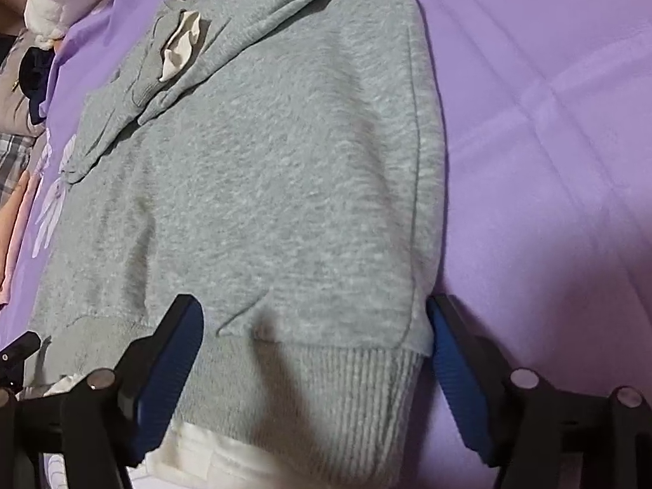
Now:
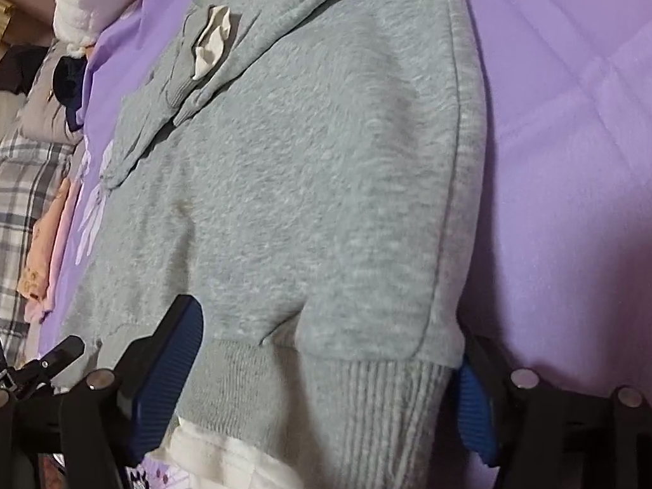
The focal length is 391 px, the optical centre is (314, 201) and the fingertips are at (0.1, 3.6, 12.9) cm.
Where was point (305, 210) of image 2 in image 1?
[261, 211]
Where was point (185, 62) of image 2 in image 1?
[153, 63]
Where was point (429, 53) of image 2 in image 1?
[388, 74]
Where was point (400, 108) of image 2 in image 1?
[366, 131]
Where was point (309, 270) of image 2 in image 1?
[264, 266]
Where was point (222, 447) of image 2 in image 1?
[178, 432]
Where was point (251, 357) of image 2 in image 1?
[207, 346]
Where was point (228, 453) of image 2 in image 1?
[183, 438]
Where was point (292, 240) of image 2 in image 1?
[249, 238]
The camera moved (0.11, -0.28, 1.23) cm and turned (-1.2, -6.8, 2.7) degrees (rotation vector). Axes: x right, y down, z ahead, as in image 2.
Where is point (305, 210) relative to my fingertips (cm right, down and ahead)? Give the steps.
Match in image 1: (261, 211)
Lens distortion: small
Corrected for the turn = (261, 211) rotated by (1.2, 6.8, -2.7) degrees = (308, 204)
Parallax in y = 204 - 210 = -6 px, too small to triangulate
Depth by eye ≈ 15.9 cm
Right of the camera = (x - centre x) · depth / focal length = (305 - 314) · 15.9 / 391 = -0.4 cm
Down from the camera = (y - centre y) · depth / focal length = (210 - 201) · 15.9 / 391 = 0.4 cm
From the fingertips = (right, down, depth) - fingertips = (-0.4, 0.4, 15.9) - (0.1, 3.6, 12.9) = (-0.5, -3.2, 3.0) cm
Would the fingertips close on that exact spot? no
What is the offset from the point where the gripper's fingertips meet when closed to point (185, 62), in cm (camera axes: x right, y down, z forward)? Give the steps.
Match in image 1: (153, 63)
Lens distortion: too large to triangulate
Depth by eye ≈ 30.6 cm
Right of the camera ≈ -11.0 cm
Down from the camera ≈ -11.9 cm
From the fingertips = (right, down, depth) - fingertips = (-11.0, -11.9, 30.6) - (0.1, 3.6, 12.9) = (-11.1, -15.5, 17.7) cm
Would the fingertips close on that exact spot? no
